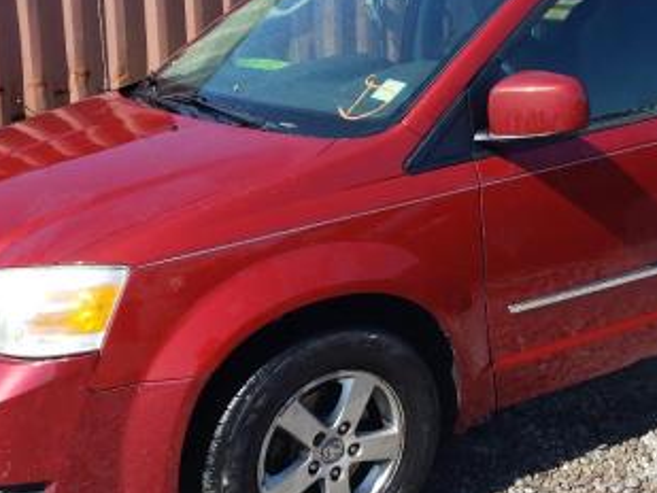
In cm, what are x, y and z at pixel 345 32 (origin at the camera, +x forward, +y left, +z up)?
(351, -6, 73)

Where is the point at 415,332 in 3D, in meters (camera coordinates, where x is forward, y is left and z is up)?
(3.06, -0.26, -0.25)

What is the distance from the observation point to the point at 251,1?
415cm

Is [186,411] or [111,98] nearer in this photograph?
[186,411]

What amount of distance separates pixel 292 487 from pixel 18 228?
1000 mm

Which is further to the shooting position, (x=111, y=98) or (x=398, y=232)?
(x=111, y=98)

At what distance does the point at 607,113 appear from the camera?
10.6 feet

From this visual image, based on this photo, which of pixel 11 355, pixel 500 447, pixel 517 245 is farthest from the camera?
pixel 500 447

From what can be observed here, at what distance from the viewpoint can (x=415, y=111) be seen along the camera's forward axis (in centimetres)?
295

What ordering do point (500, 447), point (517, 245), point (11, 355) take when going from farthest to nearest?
point (500, 447) → point (517, 245) → point (11, 355)

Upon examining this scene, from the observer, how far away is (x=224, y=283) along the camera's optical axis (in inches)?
105

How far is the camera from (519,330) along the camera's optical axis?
3.15 metres

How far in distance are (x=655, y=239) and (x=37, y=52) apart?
4.83 m

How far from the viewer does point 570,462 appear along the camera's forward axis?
11.7ft

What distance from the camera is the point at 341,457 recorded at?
2961mm

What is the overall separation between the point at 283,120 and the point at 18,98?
4317mm

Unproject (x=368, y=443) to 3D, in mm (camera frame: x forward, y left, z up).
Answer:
(2994, -119, -564)

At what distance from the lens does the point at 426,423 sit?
3.06 metres

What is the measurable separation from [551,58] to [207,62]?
1.32m

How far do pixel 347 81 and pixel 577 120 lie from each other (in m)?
0.77

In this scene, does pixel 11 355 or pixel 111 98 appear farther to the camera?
pixel 111 98

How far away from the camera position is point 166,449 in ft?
8.80

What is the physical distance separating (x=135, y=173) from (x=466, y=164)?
924 mm
